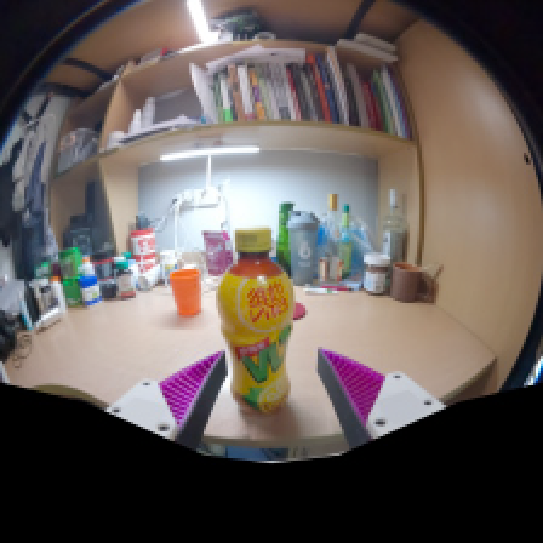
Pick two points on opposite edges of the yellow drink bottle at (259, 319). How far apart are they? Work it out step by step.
Real size ≈ 5.8 cm
Edges: (221, 319), (292, 319)
Size in the image = 292 - 221 = 71 px
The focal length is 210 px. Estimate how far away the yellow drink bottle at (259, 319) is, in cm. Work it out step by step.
Distance from the camera = focal length × real size / size in the image = 210 × 5.8 / 71 = 17.2 cm
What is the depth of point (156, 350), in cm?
31.6
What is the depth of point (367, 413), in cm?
6.7
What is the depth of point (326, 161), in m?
0.799
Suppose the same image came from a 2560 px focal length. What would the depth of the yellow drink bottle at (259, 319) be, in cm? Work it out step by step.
Distance from the camera = focal length × real size / size in the image = 2560 × 5.8 / 71 = 209.1 cm
